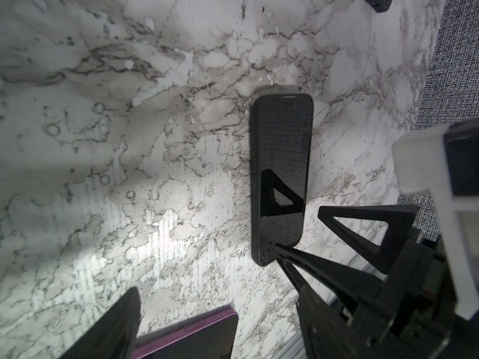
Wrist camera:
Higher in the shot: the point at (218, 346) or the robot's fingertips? the robot's fingertips
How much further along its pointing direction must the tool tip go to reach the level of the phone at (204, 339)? approximately 0.036 m
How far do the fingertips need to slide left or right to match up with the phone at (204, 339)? 0.010 m to the left
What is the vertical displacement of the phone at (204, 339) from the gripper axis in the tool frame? 0.100 m down
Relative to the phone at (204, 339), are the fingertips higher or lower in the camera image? higher
